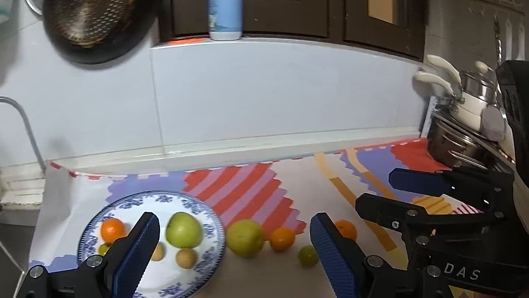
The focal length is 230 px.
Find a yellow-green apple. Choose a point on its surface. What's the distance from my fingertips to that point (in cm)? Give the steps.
Where the fingertips would meet: at (234, 214), depth ≈ 13.1 cm
Yellow-green apple: at (246, 237), depth ≈ 25.7 cm
Ahead = object depth - fingertip depth = 25.7 - 13.1 = 12.6 cm
Right of the fingertips ≈ 1.4 cm
Down from the fingertips ≈ 6.3 cm
Straight-line distance = sqrt(ahead^2 + right^2 + down^2) = sqrt(12.6^2 + 1.4^2 + 6.3^2) = 14.2 cm
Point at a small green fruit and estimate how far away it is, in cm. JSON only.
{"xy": [308, 256], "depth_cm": 24.7}
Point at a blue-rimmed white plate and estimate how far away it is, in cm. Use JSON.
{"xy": [213, 259], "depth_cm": 25.9}
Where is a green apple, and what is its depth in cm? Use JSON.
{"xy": [184, 229], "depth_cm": 26.5}
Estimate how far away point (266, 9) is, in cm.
38.9
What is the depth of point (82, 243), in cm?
26.1
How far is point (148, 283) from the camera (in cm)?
23.2
